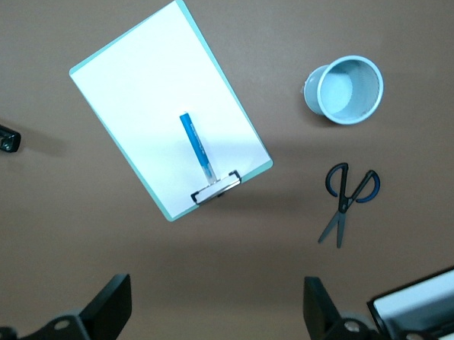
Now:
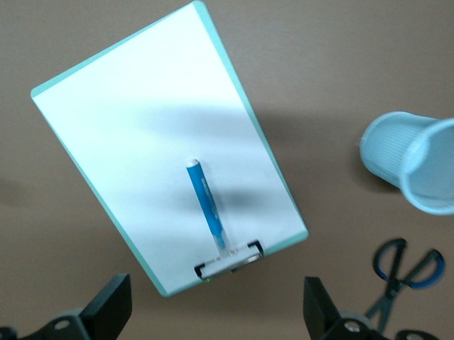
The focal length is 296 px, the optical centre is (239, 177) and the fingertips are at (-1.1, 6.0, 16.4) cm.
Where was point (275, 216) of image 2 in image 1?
[247, 150]
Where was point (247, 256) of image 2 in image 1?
[229, 183]
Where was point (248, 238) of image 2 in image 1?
[229, 169]
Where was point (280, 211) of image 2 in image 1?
[251, 146]
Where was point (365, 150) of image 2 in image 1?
[306, 95]
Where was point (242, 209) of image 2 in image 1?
[223, 147]
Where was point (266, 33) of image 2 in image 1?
[227, 16]
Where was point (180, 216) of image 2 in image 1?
[178, 155]
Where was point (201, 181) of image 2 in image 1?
[190, 125]
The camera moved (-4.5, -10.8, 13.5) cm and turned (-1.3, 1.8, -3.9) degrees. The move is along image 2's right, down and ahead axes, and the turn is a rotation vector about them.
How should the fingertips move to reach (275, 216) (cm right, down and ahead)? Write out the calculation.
Same point in image 1: (247, 150)
Lens distortion: small
With the camera's turn undone = (247, 150) rotated by (1.3, -1.8, 3.9) degrees = (240, 144)
Shift in y = 144 − 216 = -72 px
Pixels from centre = 144 − 177 = -33 px
Depth = (focal length × move down − pixels from centre × move ahead) / shift = (296 × (-10.8) − (-33) × 13.5) / (-72) = (-3196.8 − (-445.5)) / (-72) = -2751.3 / (-72) = 38.2 cm
Right of the camera = (x − centre x) × depth / focal length = (275 − 239) × 38.2 / 296 = 4.6 cm
Down from the camera = (y − centre y) × depth / focal length = (216 − 177) × 38.2 / 296 = 5.0 cm
Offset = (right, down, depth) − fingertips = (4.6, 5.0, 38.2) − (-1.1, 6.0, 16.4) = (5.7, -1.0, 21.8) cm
Between the fingers? no
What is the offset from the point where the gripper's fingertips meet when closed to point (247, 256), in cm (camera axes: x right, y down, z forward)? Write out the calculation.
Same point in image 1: (229, 183)
Lens distortion: small
With the camera's turn undone = (229, 183) rotated by (1.3, -1.8, 3.9) degrees = (220, 175)
Shift in y = 175 − 256 = -81 px
Pixels from centre = 175 − 177 = -2 px
Depth = (focal length × move down − pixels from centre × move ahead) / shift = (296 × (-10.8) − (-2) × 13.5) / (-81) = (-3196.8 − (-27)) / (-81) = -3169.8 / (-81) = 39.1 cm
Right of the camera ≈ 1.1 cm
Down from the camera ≈ 10.6 cm
Offset = (right, down, depth) − fingertips = (1.1, 10.6, 39.1) − (-1.1, 6.0, 16.4) = (2.2, 4.6, 22.7) cm
Between the fingers? no
